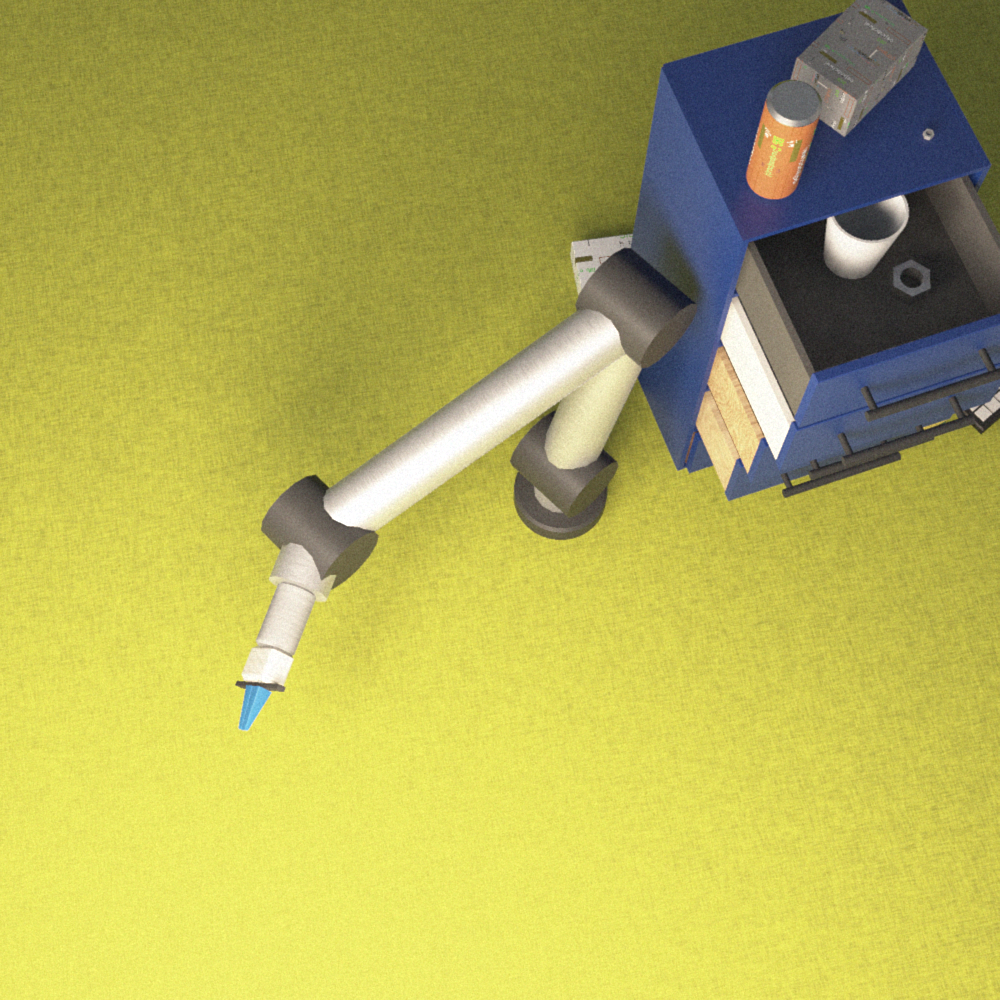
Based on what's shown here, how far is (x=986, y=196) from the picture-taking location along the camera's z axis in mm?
2437

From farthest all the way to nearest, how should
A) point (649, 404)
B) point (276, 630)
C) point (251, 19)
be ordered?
point (251, 19) > point (649, 404) > point (276, 630)

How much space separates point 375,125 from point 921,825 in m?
1.205

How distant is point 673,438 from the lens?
2235mm

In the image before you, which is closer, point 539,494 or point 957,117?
point 957,117

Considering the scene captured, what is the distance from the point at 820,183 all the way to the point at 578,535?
62.8 centimetres

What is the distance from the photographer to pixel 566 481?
6.886ft

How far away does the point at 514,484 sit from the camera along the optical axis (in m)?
2.222

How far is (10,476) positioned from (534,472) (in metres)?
0.686

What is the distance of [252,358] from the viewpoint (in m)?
2.318

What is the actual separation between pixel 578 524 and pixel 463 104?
26.55 inches

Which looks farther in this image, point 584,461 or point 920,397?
point 584,461

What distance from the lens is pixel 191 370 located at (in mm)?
2310

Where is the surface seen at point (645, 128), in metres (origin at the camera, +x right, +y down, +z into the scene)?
(0.206, -0.527, 2.469)

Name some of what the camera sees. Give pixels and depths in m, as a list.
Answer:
- box (859, 60): 1.745 m
- can (783, 139): 1.654 m

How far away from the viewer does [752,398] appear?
75.04 inches

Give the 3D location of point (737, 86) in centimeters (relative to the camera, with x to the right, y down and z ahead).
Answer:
(24.6, -42.9, 180.5)

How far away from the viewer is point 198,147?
244.3cm
